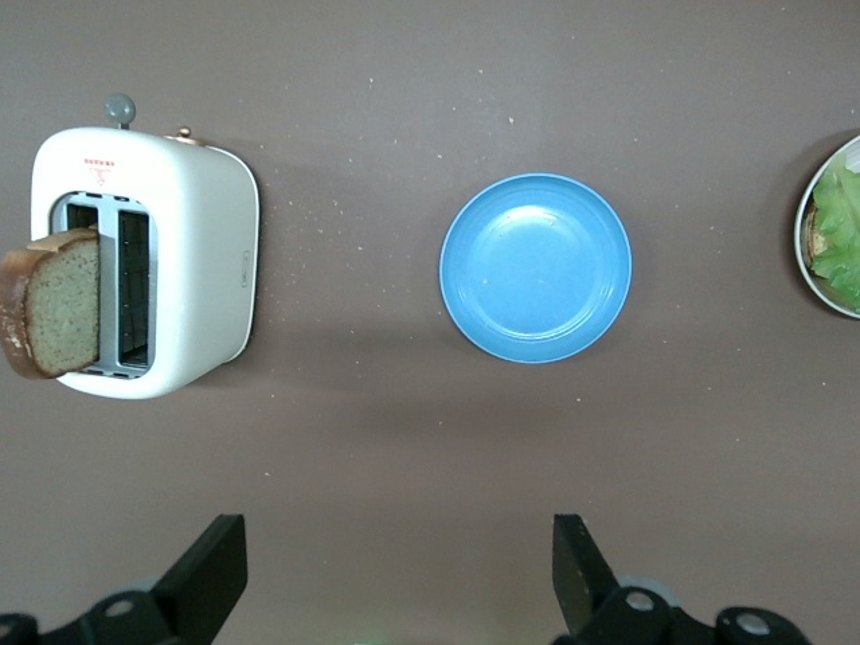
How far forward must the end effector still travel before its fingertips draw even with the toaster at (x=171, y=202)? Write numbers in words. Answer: Twenty-six centimetres
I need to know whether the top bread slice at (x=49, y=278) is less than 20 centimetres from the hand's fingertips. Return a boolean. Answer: False
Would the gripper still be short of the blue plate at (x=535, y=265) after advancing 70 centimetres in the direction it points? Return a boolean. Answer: False
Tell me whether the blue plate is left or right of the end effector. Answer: Right
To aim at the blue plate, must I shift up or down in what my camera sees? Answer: Up
